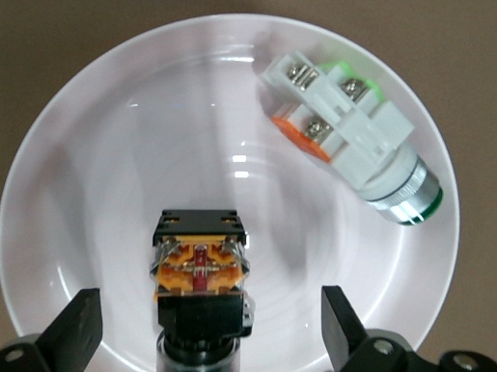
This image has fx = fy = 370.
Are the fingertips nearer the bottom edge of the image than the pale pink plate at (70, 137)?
Yes.
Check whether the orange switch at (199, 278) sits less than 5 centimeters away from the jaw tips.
yes
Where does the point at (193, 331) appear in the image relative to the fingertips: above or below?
Below.
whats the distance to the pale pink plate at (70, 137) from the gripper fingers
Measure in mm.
Approximately 88 millimeters.
